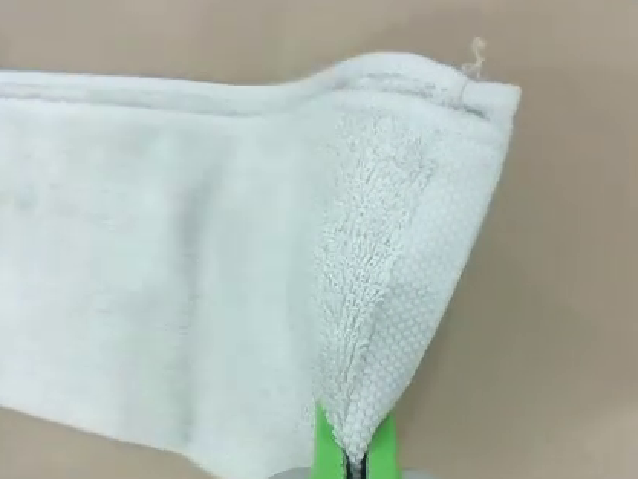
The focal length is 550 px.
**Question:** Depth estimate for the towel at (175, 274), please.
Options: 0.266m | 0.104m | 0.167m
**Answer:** 0.266m

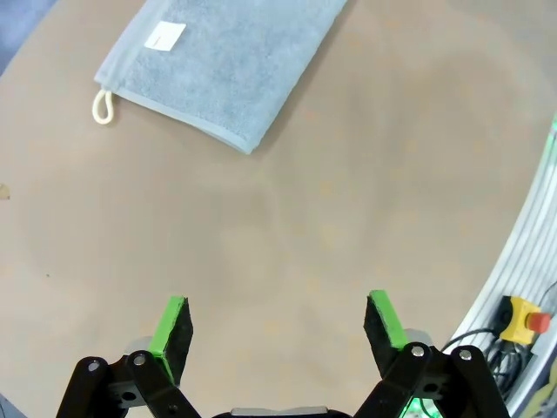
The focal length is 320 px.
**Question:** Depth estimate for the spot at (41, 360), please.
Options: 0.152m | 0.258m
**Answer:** 0.258m

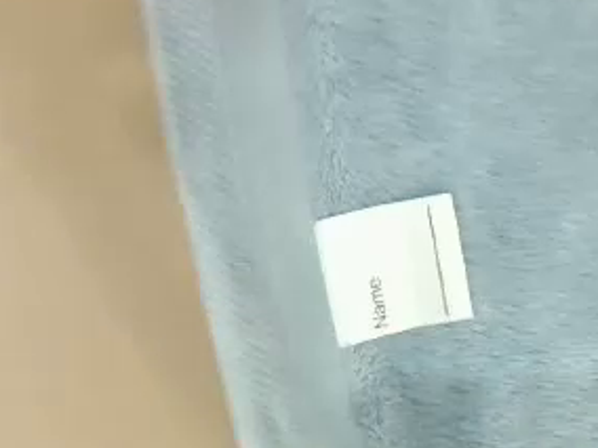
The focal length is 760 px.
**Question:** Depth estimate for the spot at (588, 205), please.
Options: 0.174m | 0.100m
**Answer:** 0.174m

